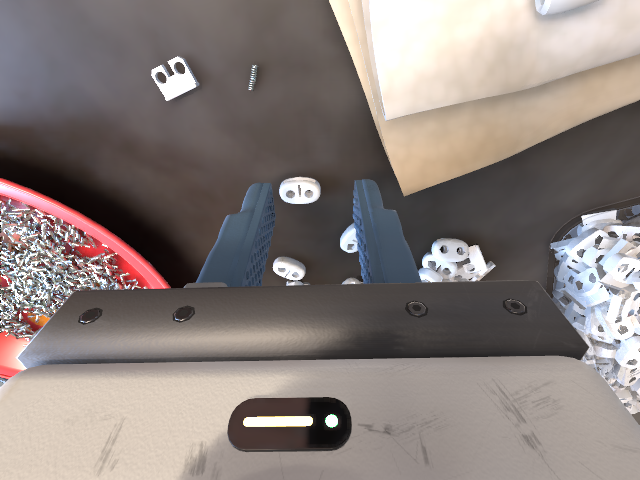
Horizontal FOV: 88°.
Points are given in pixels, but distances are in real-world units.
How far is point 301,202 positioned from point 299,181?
0.013 metres

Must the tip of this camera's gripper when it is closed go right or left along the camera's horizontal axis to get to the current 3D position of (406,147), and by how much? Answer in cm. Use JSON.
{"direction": "right", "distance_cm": 4.4}

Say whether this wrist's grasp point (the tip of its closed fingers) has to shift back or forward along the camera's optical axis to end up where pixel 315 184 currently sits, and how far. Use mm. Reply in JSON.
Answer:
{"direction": "forward", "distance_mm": 20}

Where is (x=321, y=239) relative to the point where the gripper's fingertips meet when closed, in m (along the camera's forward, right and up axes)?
(0.054, 0.004, -0.019)

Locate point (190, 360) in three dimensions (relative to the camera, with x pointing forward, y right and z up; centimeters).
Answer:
(6.5, -2.5, -2.3)

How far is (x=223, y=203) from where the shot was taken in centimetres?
19.8

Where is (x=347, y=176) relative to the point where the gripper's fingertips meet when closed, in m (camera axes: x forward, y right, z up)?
(0.024, 0.018, 0.016)

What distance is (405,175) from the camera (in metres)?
0.161

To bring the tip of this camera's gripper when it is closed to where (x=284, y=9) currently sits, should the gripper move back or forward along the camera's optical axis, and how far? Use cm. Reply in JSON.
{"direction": "back", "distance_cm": 2.6}

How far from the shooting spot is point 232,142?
173 millimetres

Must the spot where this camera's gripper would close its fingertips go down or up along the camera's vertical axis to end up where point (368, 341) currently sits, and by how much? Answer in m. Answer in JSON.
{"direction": "down", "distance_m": 0.040}

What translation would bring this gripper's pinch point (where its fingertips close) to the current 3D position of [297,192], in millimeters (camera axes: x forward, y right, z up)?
(22, -9, 7)

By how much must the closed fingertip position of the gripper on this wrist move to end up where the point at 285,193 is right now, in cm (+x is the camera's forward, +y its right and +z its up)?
(2.2, -1.6, 0.6)

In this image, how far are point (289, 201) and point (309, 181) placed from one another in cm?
1.7

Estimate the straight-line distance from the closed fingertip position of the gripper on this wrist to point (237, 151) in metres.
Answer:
0.051

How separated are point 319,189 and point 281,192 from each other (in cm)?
2.1

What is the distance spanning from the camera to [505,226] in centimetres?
20.9

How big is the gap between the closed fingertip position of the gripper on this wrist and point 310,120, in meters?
0.040

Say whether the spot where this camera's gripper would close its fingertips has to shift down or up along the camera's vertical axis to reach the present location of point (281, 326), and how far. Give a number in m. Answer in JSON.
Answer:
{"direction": "down", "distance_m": 0.038}

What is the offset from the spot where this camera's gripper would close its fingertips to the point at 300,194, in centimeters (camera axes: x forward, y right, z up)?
(2.9, -0.8, 0.6)
